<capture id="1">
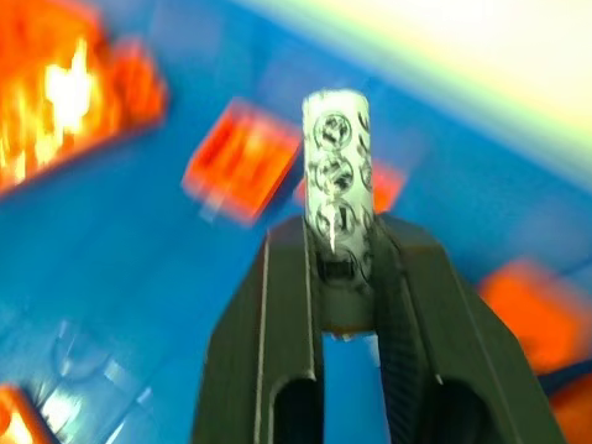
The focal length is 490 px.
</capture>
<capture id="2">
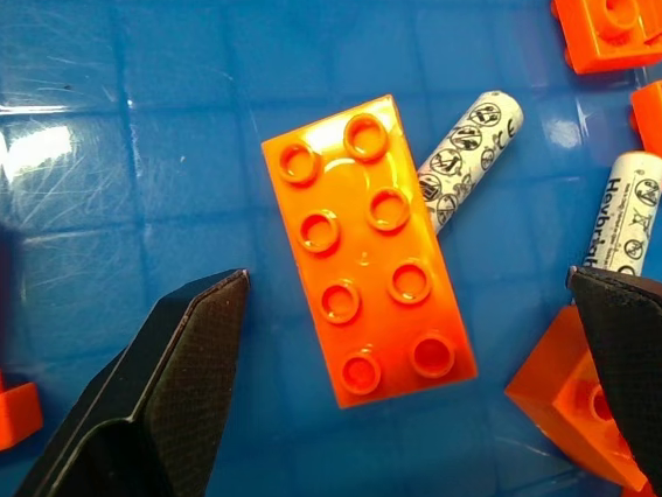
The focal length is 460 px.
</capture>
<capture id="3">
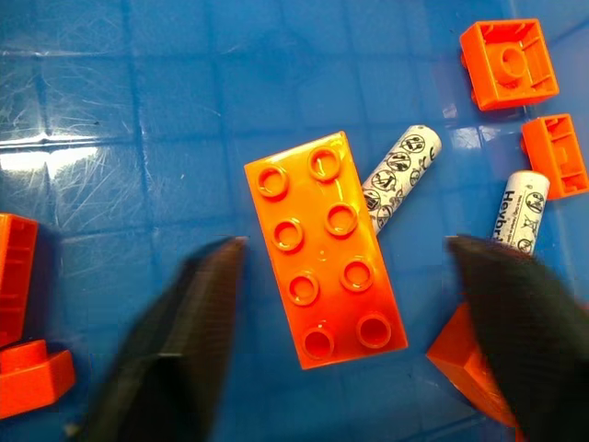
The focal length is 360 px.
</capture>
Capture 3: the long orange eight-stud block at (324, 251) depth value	10cm.
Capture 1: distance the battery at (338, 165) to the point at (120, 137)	13cm.
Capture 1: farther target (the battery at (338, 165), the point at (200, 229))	The point at (200, 229).
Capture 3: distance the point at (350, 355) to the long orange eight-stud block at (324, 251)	3cm.
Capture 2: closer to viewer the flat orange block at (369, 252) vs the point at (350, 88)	The flat orange block at (369, 252).
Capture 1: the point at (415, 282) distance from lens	7cm.
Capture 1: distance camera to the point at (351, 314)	9cm.
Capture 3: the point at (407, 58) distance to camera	15cm.
